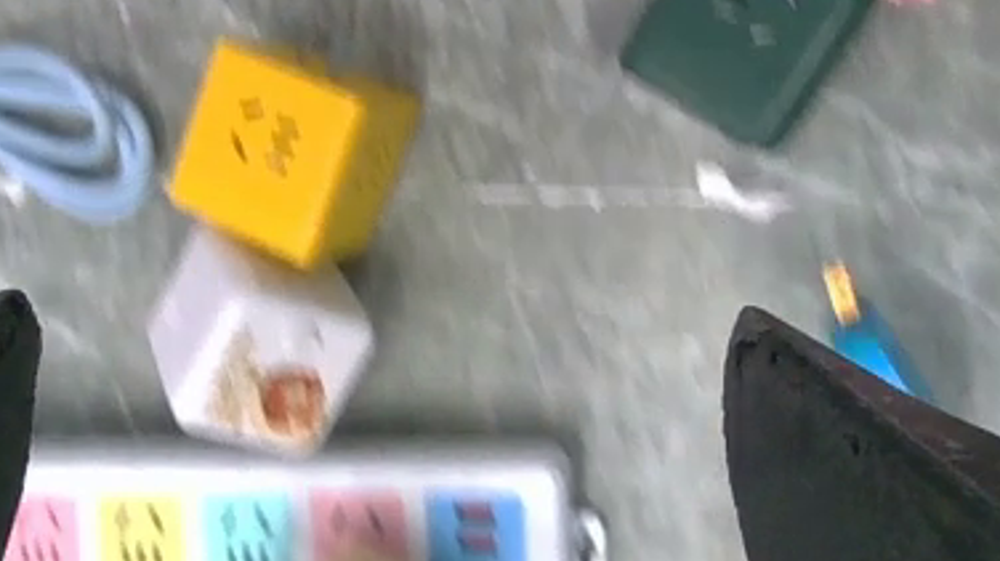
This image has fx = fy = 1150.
Prompt: If the photo were flipped upside down, which of the white cube at [253, 336] or the socket at [179, 543] would end up nearer the bottom edge?
Response: the white cube

Prompt: Is the socket at [179, 543] closer to the right or left edge of the photo?
Response: left

